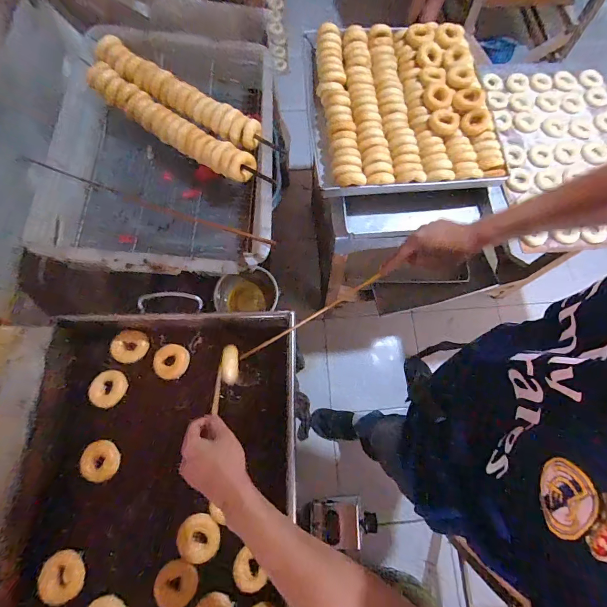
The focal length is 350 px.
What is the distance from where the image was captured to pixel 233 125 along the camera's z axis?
0.822 m

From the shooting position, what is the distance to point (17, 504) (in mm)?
666

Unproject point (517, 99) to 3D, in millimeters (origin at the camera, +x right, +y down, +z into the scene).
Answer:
(646, -615, 977)

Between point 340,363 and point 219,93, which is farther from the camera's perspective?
point 340,363

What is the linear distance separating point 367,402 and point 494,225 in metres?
1.125

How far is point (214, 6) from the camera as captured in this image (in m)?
0.958

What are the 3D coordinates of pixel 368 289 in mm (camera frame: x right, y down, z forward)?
(270, -62, 1406)

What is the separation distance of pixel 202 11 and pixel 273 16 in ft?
2.482

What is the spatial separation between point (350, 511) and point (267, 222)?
67.6 cm

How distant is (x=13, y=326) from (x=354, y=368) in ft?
3.793

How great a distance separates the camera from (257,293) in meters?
1.113

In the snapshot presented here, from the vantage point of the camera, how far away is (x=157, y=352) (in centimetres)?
77.0

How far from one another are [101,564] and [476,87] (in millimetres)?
1318

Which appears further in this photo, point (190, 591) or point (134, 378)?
point (134, 378)

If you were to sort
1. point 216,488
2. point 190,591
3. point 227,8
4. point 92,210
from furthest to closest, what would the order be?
1. point 227,8
2. point 92,210
3. point 190,591
4. point 216,488

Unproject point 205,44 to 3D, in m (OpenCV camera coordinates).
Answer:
(-0.259, -0.698, 0.909)

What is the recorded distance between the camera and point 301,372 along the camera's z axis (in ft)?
4.923

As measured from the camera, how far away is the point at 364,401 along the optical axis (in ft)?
4.935

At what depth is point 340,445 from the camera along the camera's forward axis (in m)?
1.458

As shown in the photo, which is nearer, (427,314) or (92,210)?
(92,210)

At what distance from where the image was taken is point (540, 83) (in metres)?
0.984

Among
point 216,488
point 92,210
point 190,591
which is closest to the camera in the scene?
point 216,488

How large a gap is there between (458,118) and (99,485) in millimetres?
1127
